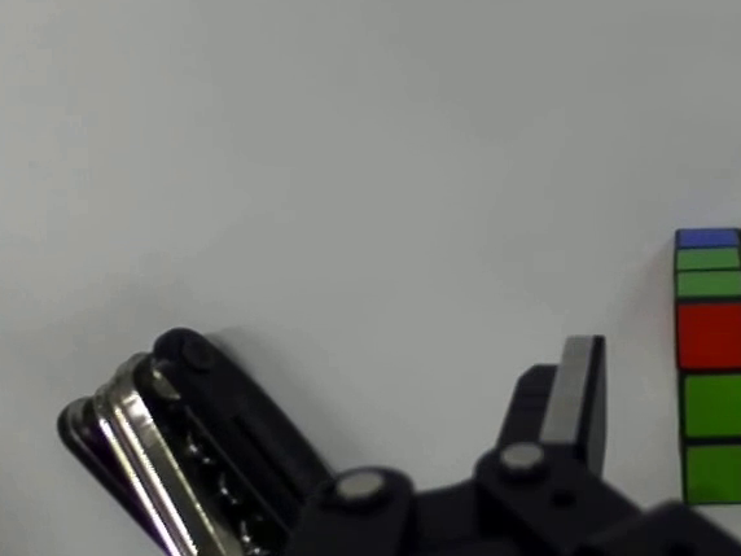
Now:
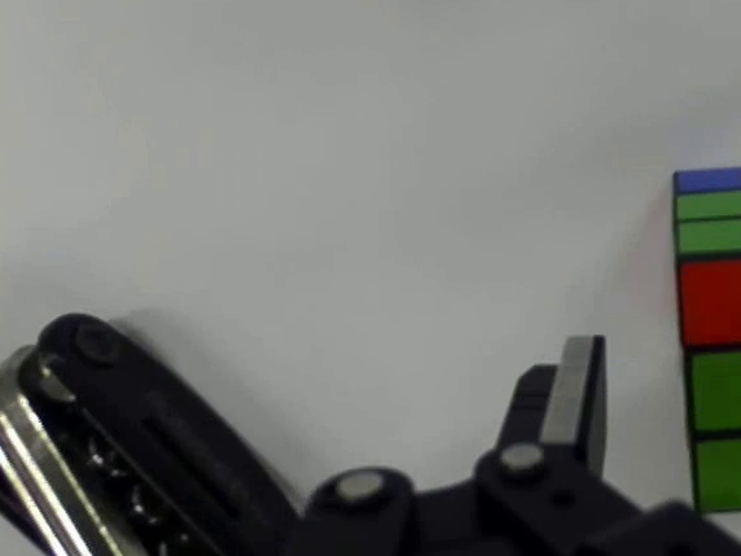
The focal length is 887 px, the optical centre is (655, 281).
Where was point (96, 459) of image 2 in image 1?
[192, 448]
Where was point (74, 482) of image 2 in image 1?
[176, 467]
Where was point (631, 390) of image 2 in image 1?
[634, 409]
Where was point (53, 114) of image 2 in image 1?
[177, 166]
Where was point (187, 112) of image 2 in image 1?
[285, 168]
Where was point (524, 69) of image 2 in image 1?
[558, 143]
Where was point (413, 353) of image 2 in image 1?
[454, 371]
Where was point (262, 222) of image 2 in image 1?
[338, 258]
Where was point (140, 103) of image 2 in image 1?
[248, 159]
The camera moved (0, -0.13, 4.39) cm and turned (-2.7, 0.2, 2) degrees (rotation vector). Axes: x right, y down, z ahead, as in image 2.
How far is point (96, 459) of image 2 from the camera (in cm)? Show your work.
Same point in image 1: (192, 448)
Lens distortion: small
With the camera's turn undone = (192, 448) rotated by (2.7, -0.2, -2) degrees = (197, 421)
Shift in x = 197 - 96 = 101 px
Pixels from centre = 197 - 655 = -458 px
Depth = (focal length · move right - pixels from centre · move ahead) / shift = (887 · 0 - (-458) · 4.39) / 101 = (0 - (-2010.62)) / 101 = 2010.62 / 101 = 19.9 cm
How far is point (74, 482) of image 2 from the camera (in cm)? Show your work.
Same point in image 1: (176, 467)
Lens distortion: small
With the camera's turn undone = (176, 467) rotated by (2.7, -0.2, -2) degrees = (182, 441)
Shift in x = 182 - 74 = 108 px
Pixels from centre = 182 - 655 = -473 px
Depth = (focal length · move right - pixels from centre · move ahead) / shift = (887 · 0 - (-473) · 4.39) / 108 = (0 - (-2076.47)) / 108 = 2076.47 / 108 = 19.2 cm
